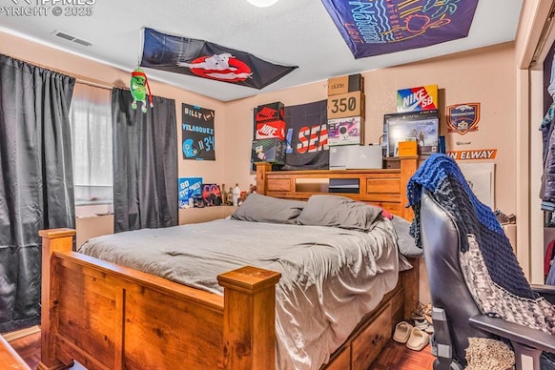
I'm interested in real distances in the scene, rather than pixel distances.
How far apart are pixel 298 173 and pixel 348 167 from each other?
62 cm

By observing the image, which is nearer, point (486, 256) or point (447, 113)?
point (486, 256)

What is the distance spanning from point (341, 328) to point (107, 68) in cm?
311

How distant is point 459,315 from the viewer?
3.52 ft

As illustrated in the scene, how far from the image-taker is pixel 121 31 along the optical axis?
2.37 m

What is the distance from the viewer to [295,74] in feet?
10.7

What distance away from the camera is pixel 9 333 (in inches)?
91.8

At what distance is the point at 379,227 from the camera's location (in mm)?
2414

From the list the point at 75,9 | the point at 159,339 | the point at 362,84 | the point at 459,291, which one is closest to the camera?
the point at 459,291

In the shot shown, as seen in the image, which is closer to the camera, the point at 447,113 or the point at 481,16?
the point at 481,16

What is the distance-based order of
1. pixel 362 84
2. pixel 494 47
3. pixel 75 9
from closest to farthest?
pixel 75 9
pixel 494 47
pixel 362 84

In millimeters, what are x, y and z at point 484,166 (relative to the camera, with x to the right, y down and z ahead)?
(1737, -154, 2508)

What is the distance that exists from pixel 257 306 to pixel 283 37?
7.08 ft

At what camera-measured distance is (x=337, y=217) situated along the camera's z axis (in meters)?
2.57

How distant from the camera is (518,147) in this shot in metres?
2.22

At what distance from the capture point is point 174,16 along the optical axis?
2125 millimetres

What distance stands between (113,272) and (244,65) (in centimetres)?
217

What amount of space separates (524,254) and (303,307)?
1.85m

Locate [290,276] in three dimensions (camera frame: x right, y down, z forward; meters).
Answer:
(0.06, 0.41, 1.34)

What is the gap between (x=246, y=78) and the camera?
3210 mm

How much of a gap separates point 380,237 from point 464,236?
112cm

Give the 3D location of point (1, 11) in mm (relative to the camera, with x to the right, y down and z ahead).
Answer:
(-1929, -1209, 2141)

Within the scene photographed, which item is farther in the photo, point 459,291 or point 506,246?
point 506,246
